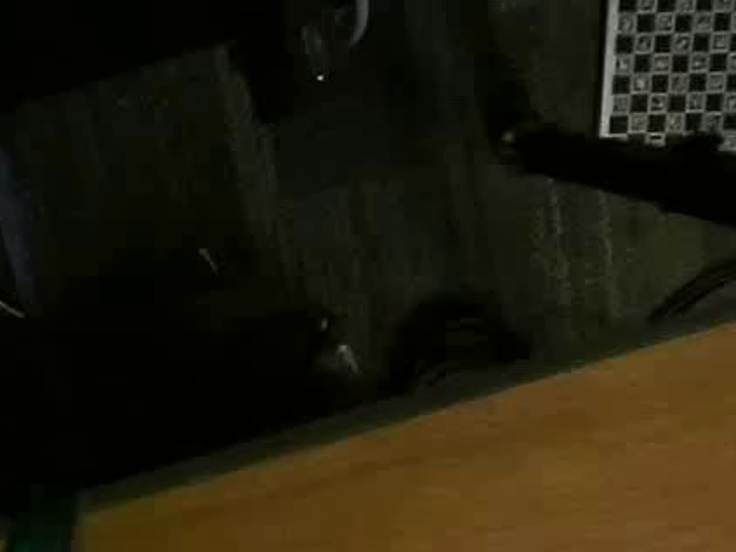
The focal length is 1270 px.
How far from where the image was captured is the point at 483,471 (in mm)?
462

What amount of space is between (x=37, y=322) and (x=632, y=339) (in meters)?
1.032

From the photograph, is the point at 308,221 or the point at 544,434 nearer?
the point at 544,434

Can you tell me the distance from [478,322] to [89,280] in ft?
1.474

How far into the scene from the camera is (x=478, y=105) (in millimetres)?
1454

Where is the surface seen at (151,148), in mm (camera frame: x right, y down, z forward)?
(-236, -139, 1380)

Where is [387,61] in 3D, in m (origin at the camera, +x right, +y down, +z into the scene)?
(0.018, -0.232, 1.421)

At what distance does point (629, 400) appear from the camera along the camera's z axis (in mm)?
467

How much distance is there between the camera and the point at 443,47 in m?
1.433

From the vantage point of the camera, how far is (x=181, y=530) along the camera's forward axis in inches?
17.47

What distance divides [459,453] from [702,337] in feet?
0.307

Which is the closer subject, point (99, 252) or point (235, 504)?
point (235, 504)

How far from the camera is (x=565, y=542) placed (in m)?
0.474

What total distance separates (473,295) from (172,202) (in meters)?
0.362

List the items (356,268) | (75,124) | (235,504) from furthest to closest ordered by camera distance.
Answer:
1. (356,268)
2. (75,124)
3. (235,504)

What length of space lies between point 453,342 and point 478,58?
32.1cm

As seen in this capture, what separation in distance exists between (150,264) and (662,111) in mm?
601

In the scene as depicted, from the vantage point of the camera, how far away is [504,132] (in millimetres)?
1466

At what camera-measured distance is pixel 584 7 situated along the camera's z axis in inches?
57.45

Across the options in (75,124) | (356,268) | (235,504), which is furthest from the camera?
(356,268)

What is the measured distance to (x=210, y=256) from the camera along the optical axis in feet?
4.653

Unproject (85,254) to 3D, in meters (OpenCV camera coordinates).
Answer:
(-0.313, -0.025, 1.388)
